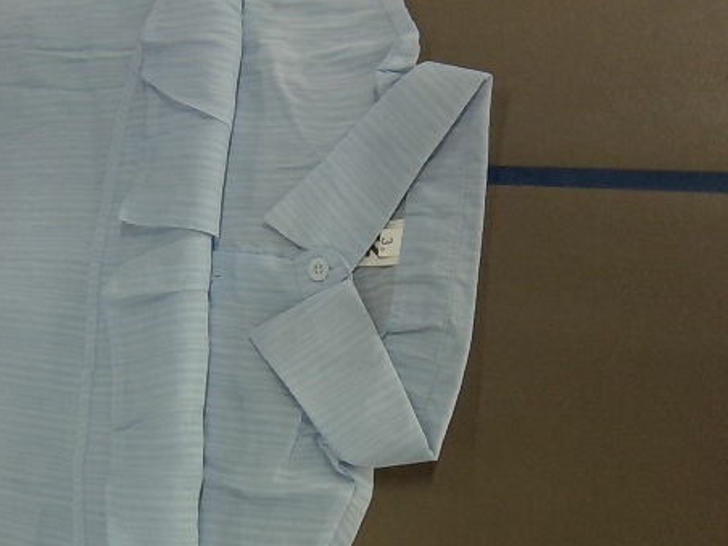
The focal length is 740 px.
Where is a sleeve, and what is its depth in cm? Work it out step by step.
Position in the image: (379, 392)
Endpoints: (345, 461), (391, 86)
Apparent span = √((391 − 345)² + (461 − 86)²) = 378 px
True span ≈ 20.1 cm
Depth = focal length × true span / apparent span = 740 × 20.1 / 378 = 39.3 cm
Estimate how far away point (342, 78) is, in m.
0.41
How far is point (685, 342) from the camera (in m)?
0.33
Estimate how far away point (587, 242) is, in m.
0.36
